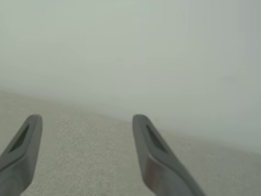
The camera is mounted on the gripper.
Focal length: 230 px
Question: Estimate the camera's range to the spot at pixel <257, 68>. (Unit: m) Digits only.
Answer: 0.567

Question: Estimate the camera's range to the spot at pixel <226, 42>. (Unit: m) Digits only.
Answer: 0.557

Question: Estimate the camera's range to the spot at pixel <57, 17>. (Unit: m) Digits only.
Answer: 0.601

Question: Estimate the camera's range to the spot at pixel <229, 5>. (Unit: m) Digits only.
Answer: 0.524

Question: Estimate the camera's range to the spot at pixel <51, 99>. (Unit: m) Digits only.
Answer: 0.705

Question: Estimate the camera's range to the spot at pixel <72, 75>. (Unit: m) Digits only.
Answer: 0.661

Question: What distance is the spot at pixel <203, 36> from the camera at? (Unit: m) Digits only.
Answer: 0.559

